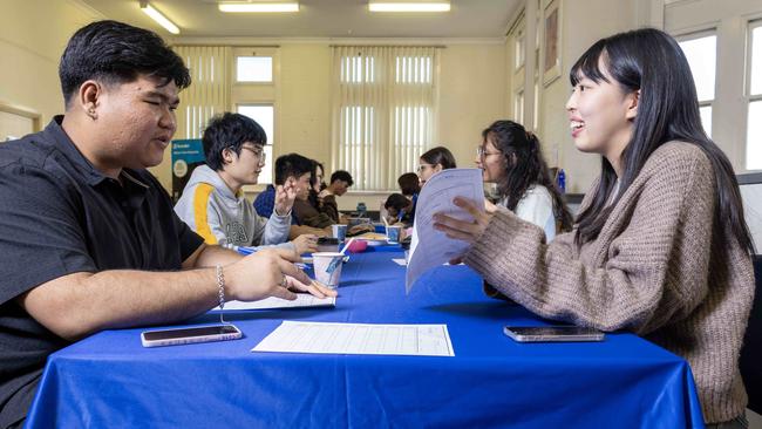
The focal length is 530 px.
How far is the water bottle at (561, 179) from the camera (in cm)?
483.2
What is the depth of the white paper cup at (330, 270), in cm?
130.4
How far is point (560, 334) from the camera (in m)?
0.836
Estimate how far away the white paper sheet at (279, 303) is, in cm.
110.6
